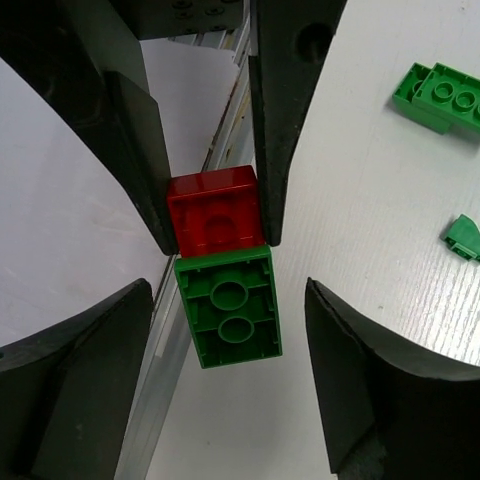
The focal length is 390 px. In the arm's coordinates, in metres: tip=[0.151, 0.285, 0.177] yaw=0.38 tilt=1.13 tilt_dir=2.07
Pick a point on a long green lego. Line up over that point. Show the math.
Long green lego: at (459, 97)
Where the gripper would land: (227, 289)
Gap right in the picture ≈ 0.131 m
Gap up in the picture ≈ 0.150 m
Picture right, in the arm's axes = (cos(yaw), sin(yaw)) = (cos(0.38), sin(0.38)) = (0.929, 0.371)
Picture up, in the arm's axes = (-sin(yaw), cos(yaw)) = (-0.371, 0.929)
Move = gap right * picture right + gap up * picture up = 0.131 * (0.929, 0.371) + 0.150 * (-0.371, 0.929) = (0.066, 0.188) m
Goal = tip + move = (0.151, 0.285) + (0.066, 0.188) = (0.217, 0.473) m
Length of the move = sqrt(0.066^2 + 0.188^2) = 0.199 m
Already lined up (within 0.02 m)? 0.199 >= 0.02, so no
